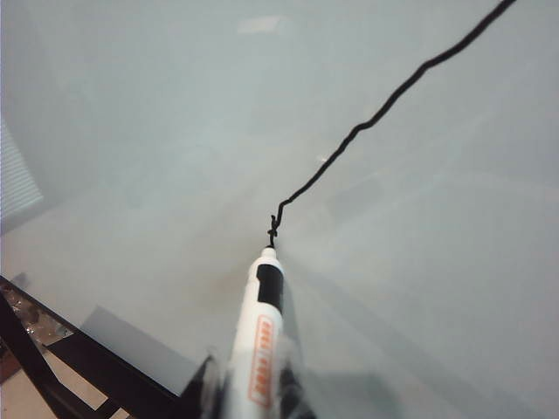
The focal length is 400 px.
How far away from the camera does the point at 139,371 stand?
1.417ft

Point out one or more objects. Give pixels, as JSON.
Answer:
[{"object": "whiteboard", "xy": [132, 105]}, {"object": "pen", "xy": [261, 337]}]

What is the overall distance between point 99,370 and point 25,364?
0.56 m

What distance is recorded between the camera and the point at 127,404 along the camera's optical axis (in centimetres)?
40.2

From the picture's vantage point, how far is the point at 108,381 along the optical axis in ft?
1.40

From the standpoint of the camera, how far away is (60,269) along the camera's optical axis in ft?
1.45

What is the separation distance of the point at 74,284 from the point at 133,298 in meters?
0.11

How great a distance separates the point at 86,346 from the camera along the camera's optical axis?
18.58 inches

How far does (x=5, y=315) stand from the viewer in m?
0.78

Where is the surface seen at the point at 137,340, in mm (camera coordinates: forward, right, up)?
(397, -146, -131)

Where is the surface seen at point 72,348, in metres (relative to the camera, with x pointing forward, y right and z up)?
(0.470, -0.250, -0.166)

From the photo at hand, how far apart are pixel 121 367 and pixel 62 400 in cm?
55.6

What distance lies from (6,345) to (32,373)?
0.10 meters

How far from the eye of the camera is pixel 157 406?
15.66 inches

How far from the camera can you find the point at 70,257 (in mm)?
413

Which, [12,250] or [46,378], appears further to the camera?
[46,378]
